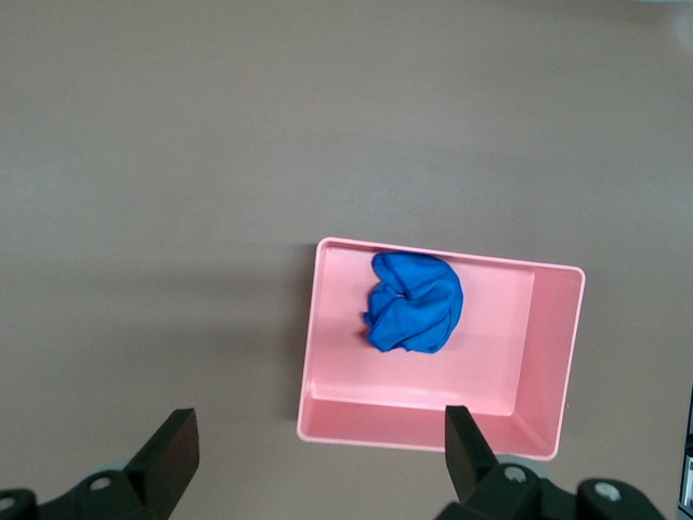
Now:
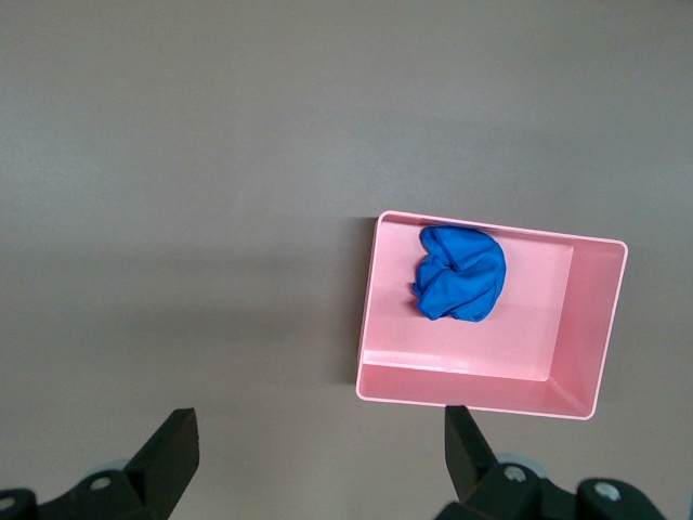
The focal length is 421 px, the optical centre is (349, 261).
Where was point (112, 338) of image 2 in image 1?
[41, 374]
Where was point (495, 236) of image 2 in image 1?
[451, 262]
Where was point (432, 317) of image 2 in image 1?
[383, 349]
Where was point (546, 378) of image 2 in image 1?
[510, 413]
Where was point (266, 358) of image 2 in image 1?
[210, 393]
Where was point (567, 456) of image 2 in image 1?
hidden
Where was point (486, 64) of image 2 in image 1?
[437, 84]
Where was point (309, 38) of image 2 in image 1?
[251, 59]
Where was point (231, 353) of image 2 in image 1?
[171, 389]
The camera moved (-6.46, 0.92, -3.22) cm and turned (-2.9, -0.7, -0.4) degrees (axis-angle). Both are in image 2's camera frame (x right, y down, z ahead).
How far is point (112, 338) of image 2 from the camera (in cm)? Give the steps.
In image 1: (41, 374)
Lens distortion: small
Corrected for the turn = (41, 374) rotated by (2.9, 0.7, 0.4) degrees = (52, 348)
Shift in x = 52 - 112 = -60 px
Pixels from centre = 52 - 349 = -297 px
Depth = (focal length · move right - pixels from centre · move ahead) / shift = (421 · (-6.46) - (-297) · (-3.22)) / (-60) = (-2719.66 - 956.34) / (-60) = -3676 / (-60) = 61.3 cm
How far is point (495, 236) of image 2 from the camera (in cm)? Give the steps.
In image 1: (451, 262)
Lens distortion: small
Corrected for the turn = (451, 262) rotated by (2.9, 0.7, 0.4) degrees = (457, 241)
Shift in x = 457 - 495 = -38 px
Pixels from centre = 457 - 349 = 108 px
Depth = (focal length · move right - pixels from centre · move ahead) / shift = (421 · (-6.46) - 108 · (-3.22)) / (-38) = (-2719.66 - (-347.76)) / (-38) = -2371.9 / (-38) = 62.4 cm
